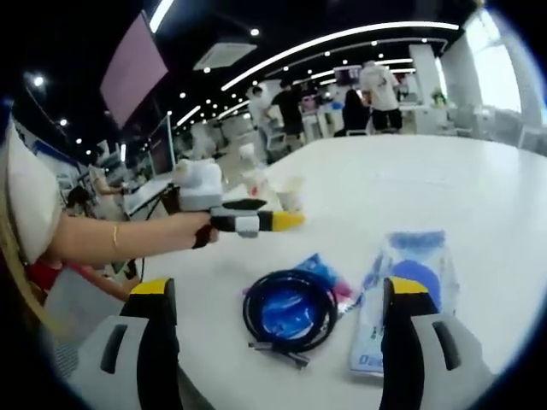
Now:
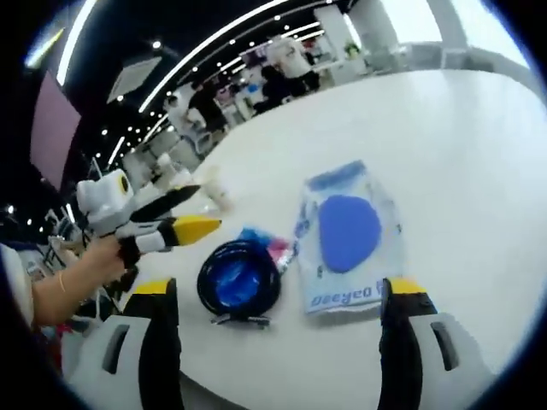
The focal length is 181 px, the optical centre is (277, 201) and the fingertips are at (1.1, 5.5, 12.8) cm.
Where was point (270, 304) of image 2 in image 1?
[314, 345]
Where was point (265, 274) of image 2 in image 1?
[320, 314]
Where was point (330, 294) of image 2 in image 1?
[377, 357]
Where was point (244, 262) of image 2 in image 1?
[303, 294]
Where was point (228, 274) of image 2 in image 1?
[282, 300]
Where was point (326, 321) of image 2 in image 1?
[366, 381]
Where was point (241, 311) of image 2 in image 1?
[282, 342]
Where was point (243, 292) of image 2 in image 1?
[290, 323]
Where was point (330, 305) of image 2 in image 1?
[375, 368]
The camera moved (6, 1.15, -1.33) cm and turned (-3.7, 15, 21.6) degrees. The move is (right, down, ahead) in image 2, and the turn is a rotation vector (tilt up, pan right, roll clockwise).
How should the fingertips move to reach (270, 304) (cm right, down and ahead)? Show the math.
Same point in image 1: (314, 345)
Lens distortion: too large to triangulate
Depth by eye ≈ 17.9 cm
Right of the camera ≈ -0.7 cm
Down from the camera ≈ 11.5 cm
Offset = (right, down, depth) − fingertips = (-0.7, 11.5, 17.9) − (1.1, 5.5, 12.8) = (-1.8, 6.0, 5.1) cm
Would closing now pinch that exact spot? no
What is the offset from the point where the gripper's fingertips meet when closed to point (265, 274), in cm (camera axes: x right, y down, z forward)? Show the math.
Same point in image 1: (320, 314)
Lens distortion: too large to triangulate
Depth by eye ≈ 20.3 cm
Right of the camera ≈ -1.4 cm
Down from the camera ≈ 8.7 cm
Offset = (right, down, depth) − fingertips = (-1.4, 8.7, 20.3) − (1.1, 5.5, 12.8) = (-2.5, 3.2, 7.5) cm
Would closing now pinch that exact spot? no
